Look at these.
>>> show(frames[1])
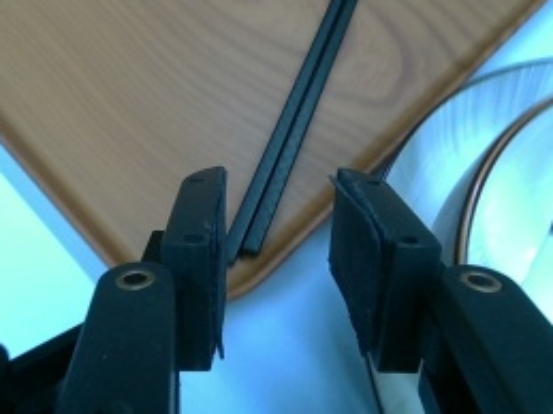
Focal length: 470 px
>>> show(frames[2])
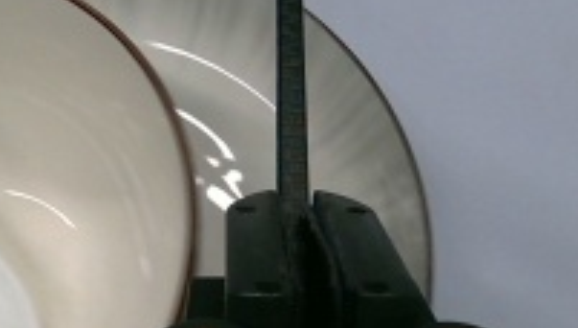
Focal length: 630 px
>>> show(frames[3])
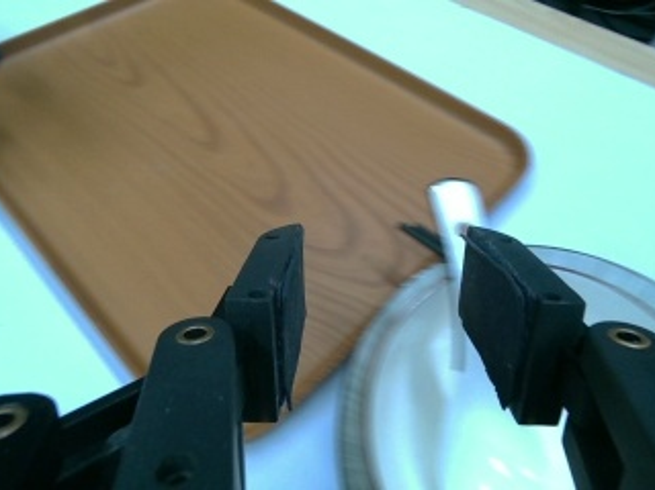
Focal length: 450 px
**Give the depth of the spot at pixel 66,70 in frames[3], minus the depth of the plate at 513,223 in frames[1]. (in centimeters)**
23.6cm

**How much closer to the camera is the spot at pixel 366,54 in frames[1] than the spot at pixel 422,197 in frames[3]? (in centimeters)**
7.8cm

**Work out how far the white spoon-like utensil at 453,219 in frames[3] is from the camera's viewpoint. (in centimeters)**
15.9cm

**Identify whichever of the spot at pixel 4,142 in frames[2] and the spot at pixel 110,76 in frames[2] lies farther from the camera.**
the spot at pixel 4,142 in frames[2]

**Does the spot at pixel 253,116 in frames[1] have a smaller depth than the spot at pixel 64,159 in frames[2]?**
no

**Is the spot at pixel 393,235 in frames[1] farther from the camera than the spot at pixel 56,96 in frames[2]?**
no

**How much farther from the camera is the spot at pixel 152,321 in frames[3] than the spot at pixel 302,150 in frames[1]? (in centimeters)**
5.5cm

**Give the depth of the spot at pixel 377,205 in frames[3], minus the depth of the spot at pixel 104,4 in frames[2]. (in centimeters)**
8.6cm

